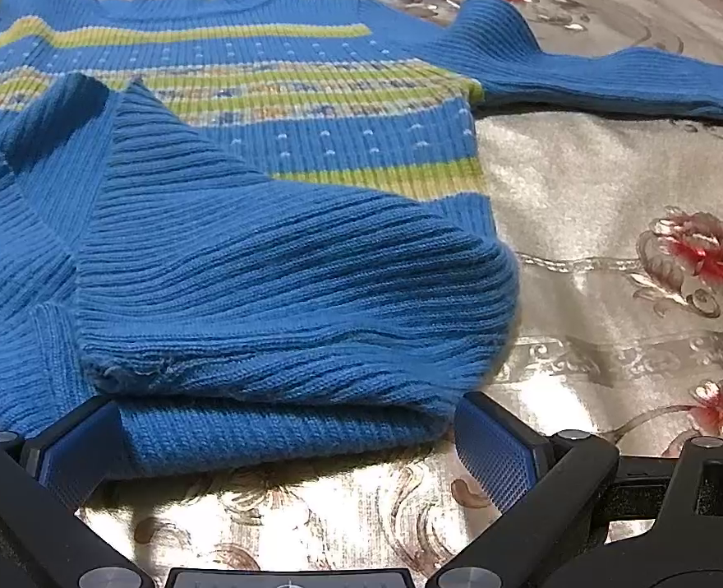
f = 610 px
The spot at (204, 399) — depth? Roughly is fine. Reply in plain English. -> The distance from the camera to the spot at (204, 399) is 16 centimeters.
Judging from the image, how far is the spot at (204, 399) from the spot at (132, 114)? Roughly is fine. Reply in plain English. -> From the spot at (204, 399) to the spot at (132, 114) it is 16 centimeters.
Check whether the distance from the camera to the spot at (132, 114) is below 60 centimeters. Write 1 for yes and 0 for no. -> 1
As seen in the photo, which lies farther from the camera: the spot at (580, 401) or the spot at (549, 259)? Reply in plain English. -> Comparing the spot at (549, 259) and the spot at (580, 401), the more distant object is the spot at (549, 259).
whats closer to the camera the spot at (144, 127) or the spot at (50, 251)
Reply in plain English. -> Of the spot at (144, 127) and the spot at (50, 251), the one in front from the camera's view is the spot at (50, 251).
